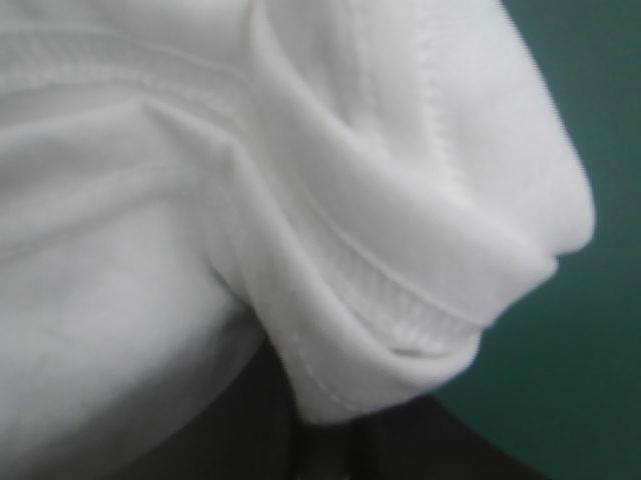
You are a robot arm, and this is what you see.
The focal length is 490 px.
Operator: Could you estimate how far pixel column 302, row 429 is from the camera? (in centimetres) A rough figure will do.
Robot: About 9 centimetres
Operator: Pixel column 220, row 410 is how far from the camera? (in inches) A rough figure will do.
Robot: About 3 inches
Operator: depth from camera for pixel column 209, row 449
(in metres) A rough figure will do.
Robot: About 0.07 metres
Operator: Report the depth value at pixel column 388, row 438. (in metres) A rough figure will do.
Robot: About 0.07 metres
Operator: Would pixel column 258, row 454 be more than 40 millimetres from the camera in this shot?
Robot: Yes
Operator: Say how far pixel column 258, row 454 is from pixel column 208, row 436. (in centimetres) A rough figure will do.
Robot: About 1 centimetre
